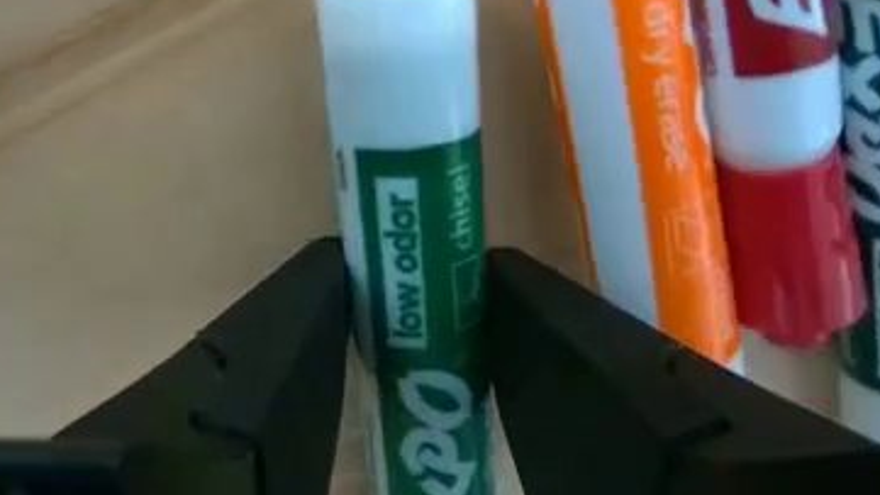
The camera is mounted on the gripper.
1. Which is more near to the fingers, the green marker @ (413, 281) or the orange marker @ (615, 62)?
the green marker
